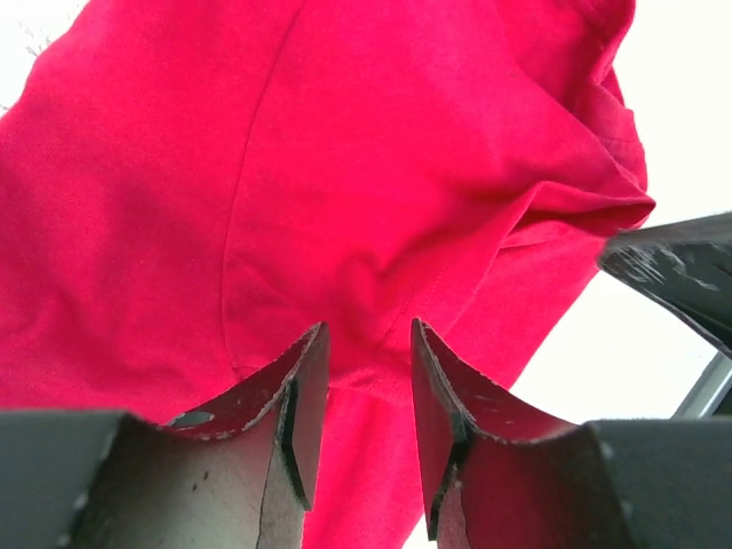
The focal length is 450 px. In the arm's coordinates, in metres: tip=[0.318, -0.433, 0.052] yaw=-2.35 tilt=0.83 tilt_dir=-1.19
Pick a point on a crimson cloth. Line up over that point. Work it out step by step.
Crimson cloth: at (232, 174)
Going straight down, the gripper lands at: (344, 318)
Error right in the image ≈ -0.039 m
Error up in the image ≈ 0.053 m
Image right, in the arm's axes = (cos(yaw), sin(yaw)) = (cos(-2.35), sin(-2.35)) = (-0.703, -0.711)
Image up, in the arm's axes = (-sin(yaw), cos(yaw)) = (0.711, -0.703)
Move = error right × image right + error up × image up = -0.039 × (-0.703, -0.711) + 0.053 × (0.711, -0.703) = (0.065, -0.010) m
Goal = tip + move = (0.318, -0.433) + (0.065, -0.010) = (0.383, -0.443) m
Length of the move = √(0.065² + (-0.010)²) = 0.066 m
Lined up to begin with (within 0.02 m)? 0.066 ≥ 0.02, so no
